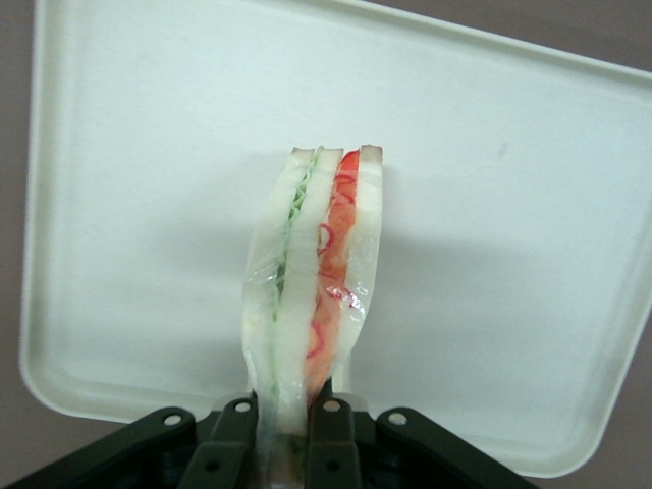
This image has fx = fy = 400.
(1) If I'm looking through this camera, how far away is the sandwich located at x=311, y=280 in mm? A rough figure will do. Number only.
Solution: 135
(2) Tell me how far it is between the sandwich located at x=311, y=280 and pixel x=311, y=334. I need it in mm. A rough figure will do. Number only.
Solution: 18
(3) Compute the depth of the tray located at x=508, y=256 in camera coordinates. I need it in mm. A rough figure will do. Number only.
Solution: 249
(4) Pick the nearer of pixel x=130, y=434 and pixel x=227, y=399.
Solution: pixel x=130, y=434
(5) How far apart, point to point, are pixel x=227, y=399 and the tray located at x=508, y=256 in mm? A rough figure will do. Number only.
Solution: 197
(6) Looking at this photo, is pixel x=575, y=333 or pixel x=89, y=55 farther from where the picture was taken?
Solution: pixel x=575, y=333
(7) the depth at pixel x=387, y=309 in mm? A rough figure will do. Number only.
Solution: 252
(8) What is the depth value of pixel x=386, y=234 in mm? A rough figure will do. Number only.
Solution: 241
